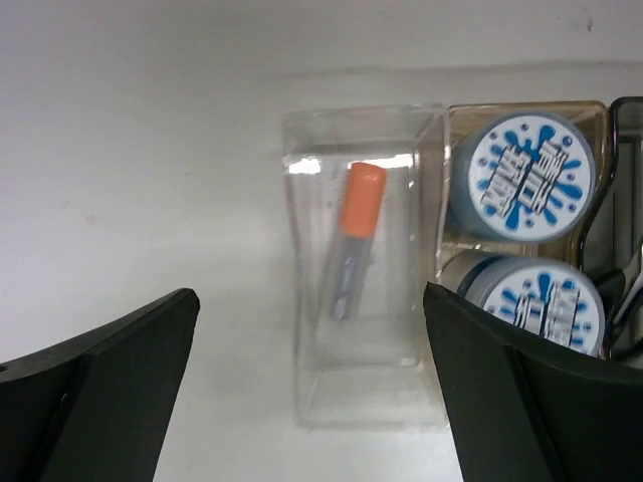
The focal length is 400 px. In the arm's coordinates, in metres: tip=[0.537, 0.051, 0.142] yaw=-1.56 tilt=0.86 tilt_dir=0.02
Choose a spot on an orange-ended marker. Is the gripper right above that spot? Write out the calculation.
Orange-ended marker: at (354, 236)
Spot straight below the gripper: (317, 269)
Error right in the picture: about 0.024 m
Error up in the picture: about 0.022 m
Picture right, in the arm's axes = (cos(yaw), sin(yaw)) = (cos(-1.56), sin(-1.56)) = (0.011, -1.000)
Picture up, in the arm's axes = (-sin(yaw), cos(yaw)) = (1.000, 0.011)
Move = error right * picture right + error up * picture up = 0.024 * (0.011, -1.000) + 0.022 * (1.000, 0.011) = (0.022, -0.024) m
Goal = tip + move = (0.537, 0.051) + (0.022, -0.024) = (0.559, 0.027) m
Distance to move = sqrt(0.022^2 + (-0.024)^2) = 0.033 m
Lined up (within 0.02 m)? 0.033 >= 0.02, so no
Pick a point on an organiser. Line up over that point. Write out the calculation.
Organiser: at (364, 119)
Spot straight below the gripper: (317, 269)
Error right in the picture: about 0.031 m
Error up in the picture: about 0.098 m
Picture right, in the arm's axes = (cos(yaw), sin(yaw)) = (cos(-1.56), sin(-1.56)) = (0.011, -1.000)
Picture up, in the arm's axes = (-sin(yaw), cos(yaw)) = (1.000, 0.011)
Move = error right * picture right + error up * picture up = 0.031 * (0.011, -1.000) + 0.098 * (1.000, 0.011) = (0.098, -0.030) m
Goal = tip + move = (0.537, 0.051) + (0.098, -0.030) = (0.635, 0.021) m
Distance to move = sqrt(0.098^2 + (-0.030)^2) = 0.102 m
Lined up already (within 0.02 m)? 0.102 >= 0.02, so no
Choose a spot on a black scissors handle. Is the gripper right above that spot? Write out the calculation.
Black scissors handle: at (608, 287)
Spot straight below the gripper: (317, 269)
Error right in the picture: about 0.183 m
Error up in the picture: about -0.012 m
Picture right, in the arm's axes = (cos(yaw), sin(yaw)) = (cos(-1.56), sin(-1.56)) = (0.011, -1.000)
Picture up, in the arm's axes = (-sin(yaw), cos(yaw)) = (1.000, 0.011)
Move = error right * picture right + error up * picture up = 0.183 * (0.011, -1.000) + (-0.012) * (1.000, 0.011) = (-0.010, -0.183) m
Goal = tip + move = (0.537, 0.051) + (-0.010, -0.183) = (0.527, -0.132) m
Distance to move = sqrt((-0.010)^2 + (-0.183)^2) = 0.183 m
Lined up (within 0.02 m)? 0.183 >= 0.02, so no
